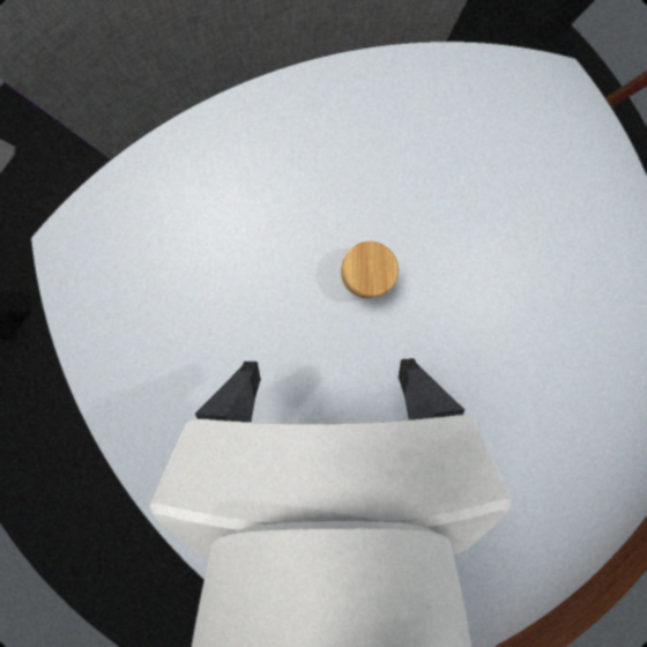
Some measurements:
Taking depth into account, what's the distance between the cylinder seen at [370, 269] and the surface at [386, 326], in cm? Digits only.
4.5
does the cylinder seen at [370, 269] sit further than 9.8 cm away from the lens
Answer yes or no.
yes
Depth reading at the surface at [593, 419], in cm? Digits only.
21.3
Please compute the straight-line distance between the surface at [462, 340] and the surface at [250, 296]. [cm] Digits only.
16.4
